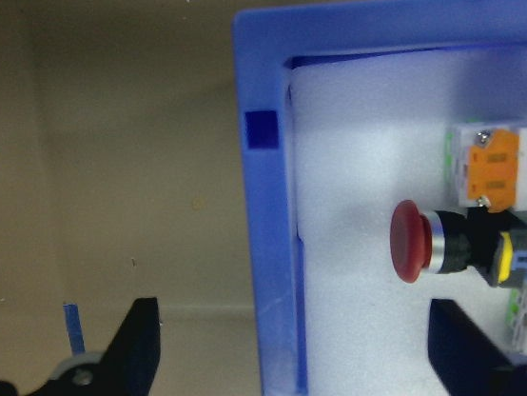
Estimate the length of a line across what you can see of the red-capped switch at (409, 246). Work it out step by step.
Real size ≈ 3.8 cm
Edge pixels: (409, 200), (409, 282)
Apparent size = 282 − 200 = 82 px
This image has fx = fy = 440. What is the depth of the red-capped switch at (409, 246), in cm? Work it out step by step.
Distance = focal length × real size / apparent size = 440 × 3.8 / 82 = 20.4 cm
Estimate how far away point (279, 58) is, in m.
0.11
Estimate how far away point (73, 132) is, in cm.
26.6
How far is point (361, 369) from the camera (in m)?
0.26
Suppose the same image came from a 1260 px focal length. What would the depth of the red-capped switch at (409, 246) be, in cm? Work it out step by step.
Distance = focal length × real size / apparent size = 1260 × 3.8 / 82 = 58.4 cm
